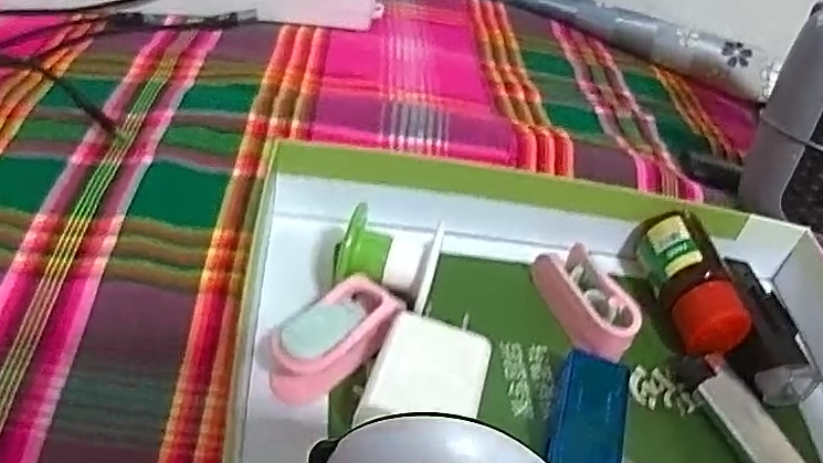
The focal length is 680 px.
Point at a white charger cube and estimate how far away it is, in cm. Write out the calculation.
Pixel: (429, 366)
Edge pixels: (372, 366), (482, 394)
Apparent size = sqrt((482 - 372)^2 + (394 - 366)^2) = 114 px
Real size: about 3.3 cm
Distance = focal length * real size / apparent size = 680 * 3.3 / 114 = 19.7 cm
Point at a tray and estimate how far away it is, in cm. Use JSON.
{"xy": [293, 241], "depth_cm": 24.7}
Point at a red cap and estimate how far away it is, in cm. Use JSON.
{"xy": [710, 321], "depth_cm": 23.9}
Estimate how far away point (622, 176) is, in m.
0.334
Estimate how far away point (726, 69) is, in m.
0.454
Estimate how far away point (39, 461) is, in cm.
16.7
